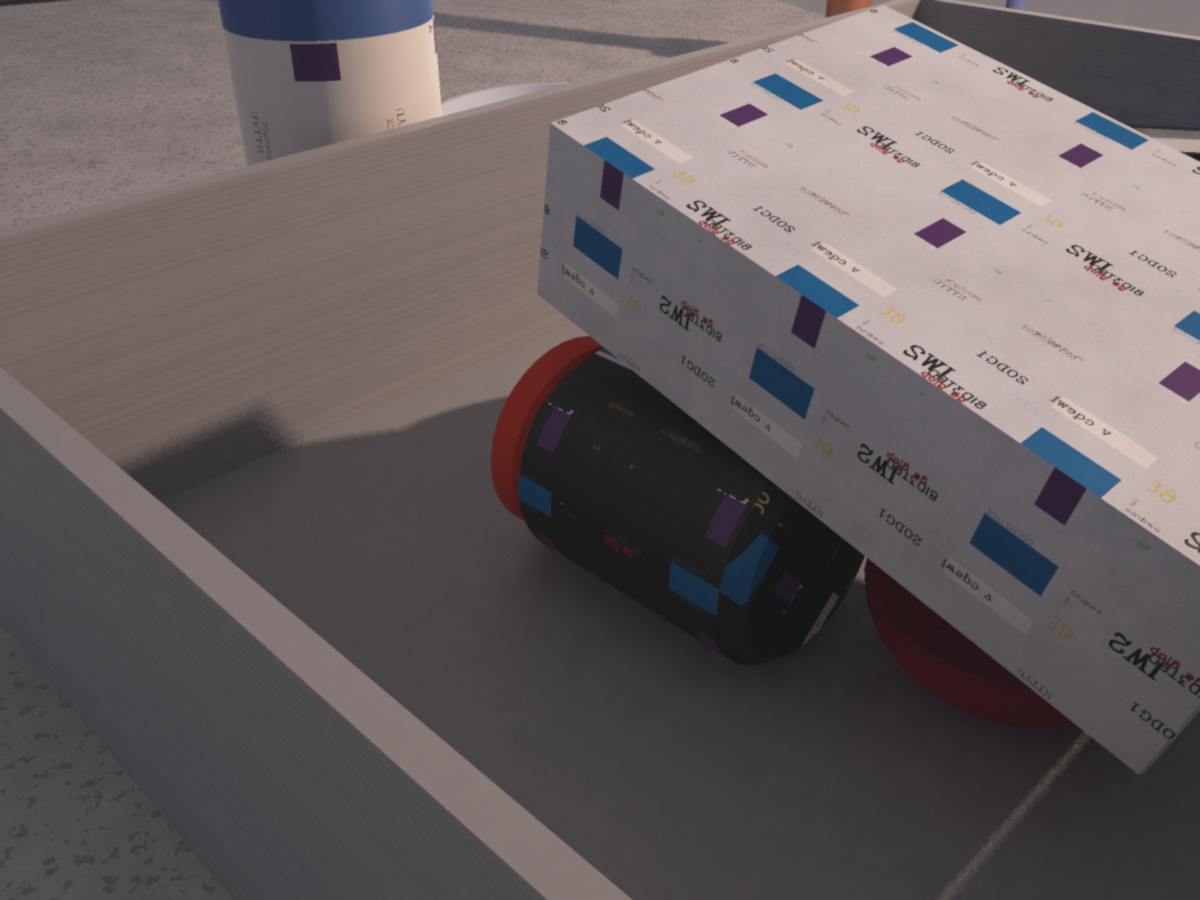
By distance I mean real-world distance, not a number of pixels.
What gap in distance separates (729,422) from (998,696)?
0.105 meters

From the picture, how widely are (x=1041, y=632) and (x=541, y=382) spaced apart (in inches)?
7.08

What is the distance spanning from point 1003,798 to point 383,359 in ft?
1.009

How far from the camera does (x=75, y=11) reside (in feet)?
4.193

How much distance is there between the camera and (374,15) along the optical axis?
0.451m

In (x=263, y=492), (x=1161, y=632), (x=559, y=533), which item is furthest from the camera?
(x=263, y=492)

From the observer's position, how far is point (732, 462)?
330mm

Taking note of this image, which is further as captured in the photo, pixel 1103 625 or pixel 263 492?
pixel 263 492

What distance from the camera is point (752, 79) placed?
1.163 feet

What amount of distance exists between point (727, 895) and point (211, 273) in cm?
28.5

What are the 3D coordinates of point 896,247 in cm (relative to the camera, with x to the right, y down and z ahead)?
(7.7, -5.3, 29.7)

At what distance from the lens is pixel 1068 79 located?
2.131 ft

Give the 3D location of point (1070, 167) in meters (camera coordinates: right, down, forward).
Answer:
(0.139, -0.083, 0.336)

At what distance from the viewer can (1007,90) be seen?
367 millimetres

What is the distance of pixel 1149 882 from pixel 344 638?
24.6 centimetres

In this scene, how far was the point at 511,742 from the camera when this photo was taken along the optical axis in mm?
337

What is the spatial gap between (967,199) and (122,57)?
1001 millimetres

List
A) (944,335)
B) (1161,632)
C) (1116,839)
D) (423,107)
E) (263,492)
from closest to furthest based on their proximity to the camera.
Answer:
(1161,632)
(944,335)
(1116,839)
(263,492)
(423,107)

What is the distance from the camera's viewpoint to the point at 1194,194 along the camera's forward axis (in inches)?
13.07

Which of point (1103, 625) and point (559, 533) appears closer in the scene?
point (1103, 625)

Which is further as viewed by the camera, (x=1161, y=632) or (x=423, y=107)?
(x=423, y=107)

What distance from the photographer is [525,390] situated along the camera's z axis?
1.253 ft

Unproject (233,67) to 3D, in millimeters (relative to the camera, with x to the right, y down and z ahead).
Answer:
(-152, -159, 473)
